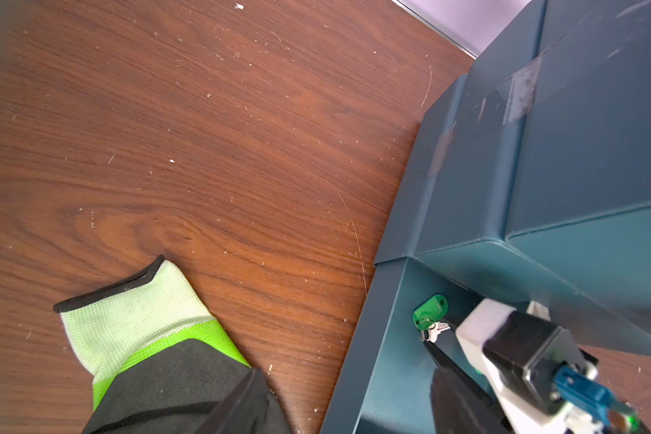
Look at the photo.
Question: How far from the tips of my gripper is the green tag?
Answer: 19.6cm

